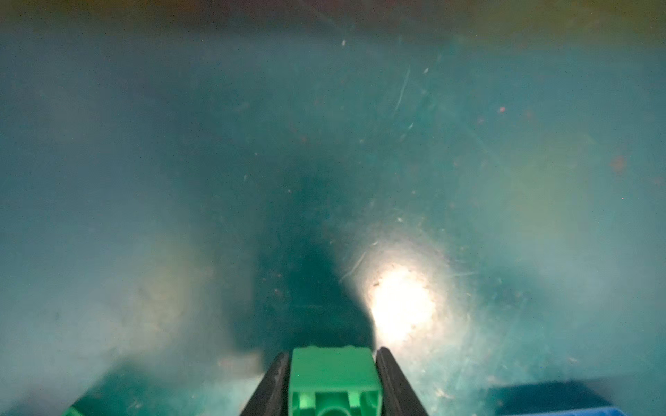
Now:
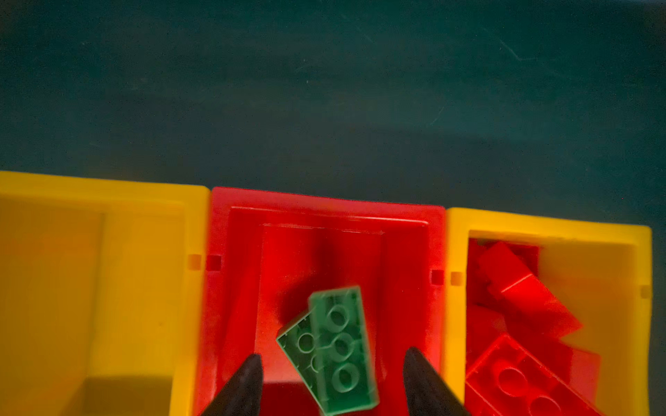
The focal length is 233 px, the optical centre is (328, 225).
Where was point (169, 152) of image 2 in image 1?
out of view
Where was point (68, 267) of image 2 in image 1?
out of view
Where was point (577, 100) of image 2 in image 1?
out of view
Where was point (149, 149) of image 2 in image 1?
out of view
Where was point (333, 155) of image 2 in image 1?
out of view
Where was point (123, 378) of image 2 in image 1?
out of view
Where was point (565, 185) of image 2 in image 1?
out of view
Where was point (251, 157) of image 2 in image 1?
out of view
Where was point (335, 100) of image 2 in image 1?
out of view
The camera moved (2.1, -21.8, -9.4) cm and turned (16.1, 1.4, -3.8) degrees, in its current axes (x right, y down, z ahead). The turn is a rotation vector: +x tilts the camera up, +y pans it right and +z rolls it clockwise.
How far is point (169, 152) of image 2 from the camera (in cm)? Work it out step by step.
Match in image 1: out of view, so can't triangulate
Estimated depth ≈ 19.0 cm
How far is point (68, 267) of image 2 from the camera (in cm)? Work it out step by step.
Match in image 1: out of view, so can't triangulate
Estimated depth ≈ 15.8 cm
